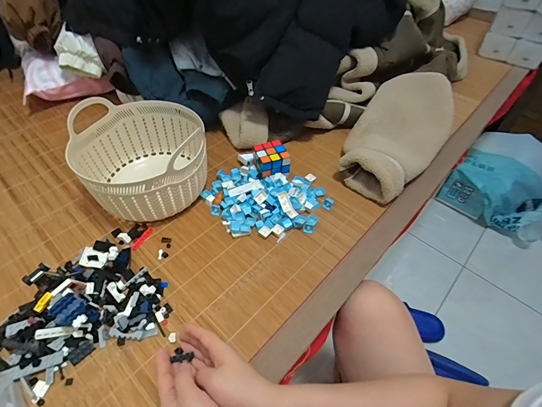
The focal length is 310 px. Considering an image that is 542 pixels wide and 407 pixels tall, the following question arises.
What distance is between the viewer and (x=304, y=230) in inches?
22.13

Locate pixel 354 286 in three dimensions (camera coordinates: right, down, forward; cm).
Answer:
(13.5, 13.5, 50.6)

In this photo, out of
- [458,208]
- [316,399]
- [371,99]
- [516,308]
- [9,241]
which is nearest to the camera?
[316,399]

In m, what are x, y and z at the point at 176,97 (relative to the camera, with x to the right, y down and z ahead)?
(-0.203, -0.226, 0.668)

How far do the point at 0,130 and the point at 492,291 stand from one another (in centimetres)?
147.6

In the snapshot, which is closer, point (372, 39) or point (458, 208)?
point (372, 39)

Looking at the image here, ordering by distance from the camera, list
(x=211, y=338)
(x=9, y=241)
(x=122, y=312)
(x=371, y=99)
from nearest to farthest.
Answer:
1. (x=211, y=338)
2. (x=122, y=312)
3. (x=9, y=241)
4. (x=371, y=99)

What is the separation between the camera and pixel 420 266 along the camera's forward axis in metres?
1.076

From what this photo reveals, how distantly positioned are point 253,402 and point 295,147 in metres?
0.526

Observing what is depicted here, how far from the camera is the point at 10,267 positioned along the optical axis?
50.7 cm

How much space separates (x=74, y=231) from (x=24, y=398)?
0.261 metres

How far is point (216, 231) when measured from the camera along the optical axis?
561 mm

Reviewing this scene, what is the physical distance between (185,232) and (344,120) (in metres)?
0.461

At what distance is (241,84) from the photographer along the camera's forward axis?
0.677m

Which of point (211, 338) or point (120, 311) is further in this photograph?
point (120, 311)

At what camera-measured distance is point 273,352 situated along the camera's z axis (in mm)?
426

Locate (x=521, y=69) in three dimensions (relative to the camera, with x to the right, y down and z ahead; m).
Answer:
(0.819, -0.438, 1.017)

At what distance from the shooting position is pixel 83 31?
0.704 meters

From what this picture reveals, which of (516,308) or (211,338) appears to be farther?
(516,308)

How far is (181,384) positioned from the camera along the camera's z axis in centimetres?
33.4

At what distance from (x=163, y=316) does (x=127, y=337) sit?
0.175ft

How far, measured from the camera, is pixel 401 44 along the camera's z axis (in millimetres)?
826

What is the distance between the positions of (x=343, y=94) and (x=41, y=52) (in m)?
0.758
